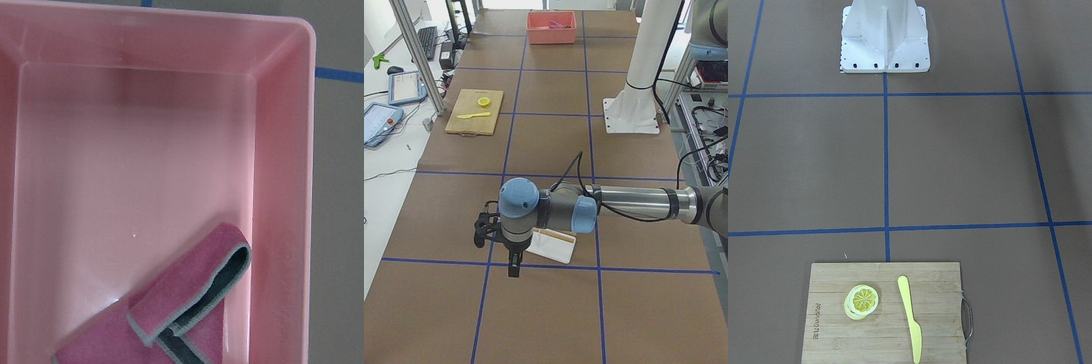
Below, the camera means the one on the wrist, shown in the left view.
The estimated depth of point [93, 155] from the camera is 15 in.
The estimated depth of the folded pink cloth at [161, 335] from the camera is 14 in.
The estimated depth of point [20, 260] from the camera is 14 in.
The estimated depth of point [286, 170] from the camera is 13 in.
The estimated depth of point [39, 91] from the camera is 14 in.
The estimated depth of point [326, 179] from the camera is 16 in.
